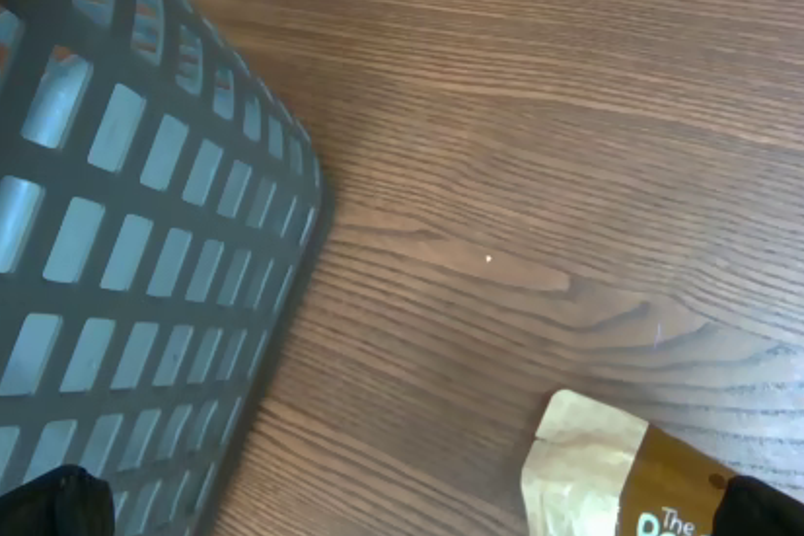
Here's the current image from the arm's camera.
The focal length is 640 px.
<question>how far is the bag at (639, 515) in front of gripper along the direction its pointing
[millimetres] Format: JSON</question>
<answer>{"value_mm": 116}</answer>
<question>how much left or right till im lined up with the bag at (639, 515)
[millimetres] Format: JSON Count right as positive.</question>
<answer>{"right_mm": 94}</answer>
